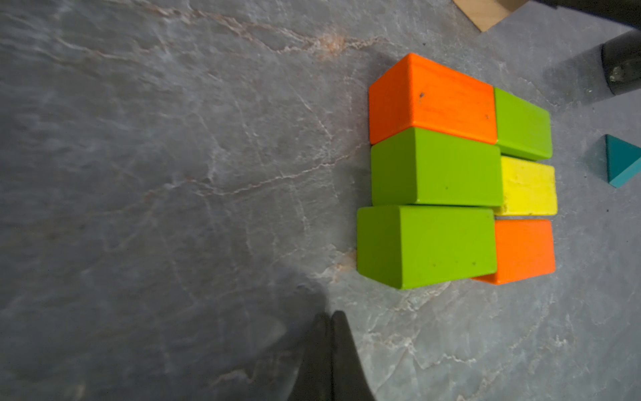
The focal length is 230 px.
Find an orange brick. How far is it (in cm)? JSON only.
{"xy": [421, 95], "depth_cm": 9.4}
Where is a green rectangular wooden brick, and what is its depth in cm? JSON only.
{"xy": [524, 131], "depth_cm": 12.7}
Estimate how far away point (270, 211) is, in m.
0.093
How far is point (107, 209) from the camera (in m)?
0.071
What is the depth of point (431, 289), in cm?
12.9
